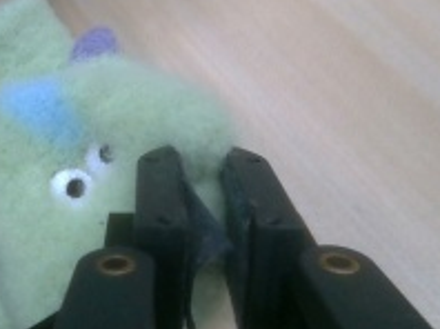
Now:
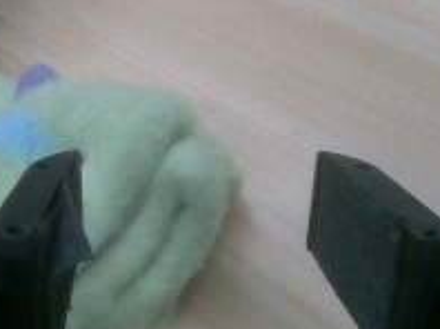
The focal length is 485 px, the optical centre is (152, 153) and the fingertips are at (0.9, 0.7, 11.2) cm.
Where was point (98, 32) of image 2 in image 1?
[183, 27]
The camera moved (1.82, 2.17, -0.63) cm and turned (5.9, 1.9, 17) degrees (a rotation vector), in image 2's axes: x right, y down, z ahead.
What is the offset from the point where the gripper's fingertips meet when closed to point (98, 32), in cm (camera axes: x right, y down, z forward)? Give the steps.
Match in image 1: (183, 27)
Lens distortion: small
With the camera's turn undone = (183, 27) rotated by (-5.9, -1.9, -17) degrees = (137, 77)
Disparity in y = 77 - 32 = 45 px
Pixels from centre = 77 - 153 = -76 px
Depth = (focal length * move down - pixels from centre * move ahead) / disparity = (485 * 2.17 - (-76) * (-0.63)) / 45 = (1052.45 - 47.88) / 45 = 1004.57 / 45 = 22.3 cm
Right of the camera = (x - centre x) * depth / focal length = (98 - 152) * 22.3 / 485 = -2.5 cm
Down from the camera = (y - centre y) * depth / focal length = (32 - 153) * 22.3 / 485 = -5.6 cm
Offset = (right, down, depth) - fingertips = (-2.5, -5.6, 22.3) - (0.9, 0.7, 11.2) = (-3.4, -6.3, 11.1) cm
If I closed now, would that point be between the fingertips? no
